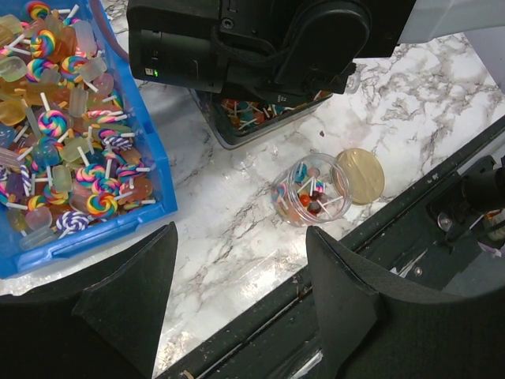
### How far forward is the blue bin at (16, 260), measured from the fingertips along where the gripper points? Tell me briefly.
Around 0.039 m forward.

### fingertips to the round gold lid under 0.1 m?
No.

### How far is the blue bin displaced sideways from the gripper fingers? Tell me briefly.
I'd say 0.192 m to the left.

